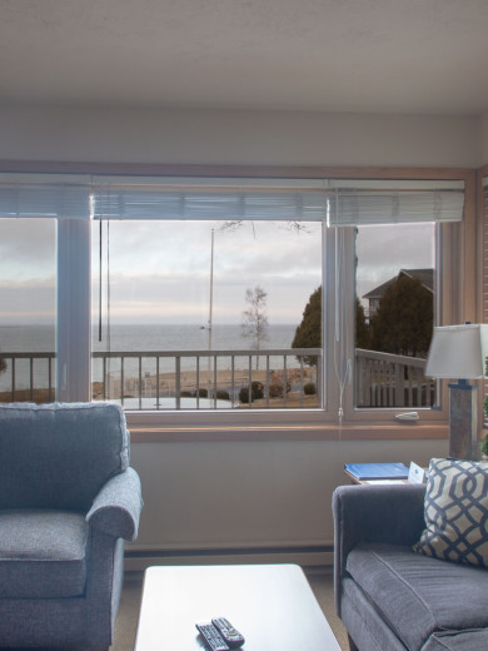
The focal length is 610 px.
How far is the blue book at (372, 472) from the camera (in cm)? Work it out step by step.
Edge pixels: (344, 472), (409, 470)
Physical size ≈ 32.4 cm
Size in pixels = √((409 - 344)² + (472 - 470)²) = 65 px
Depth = focal length · physical size / size in pixels = 610 · 32.4 / 65 = 304.1 cm
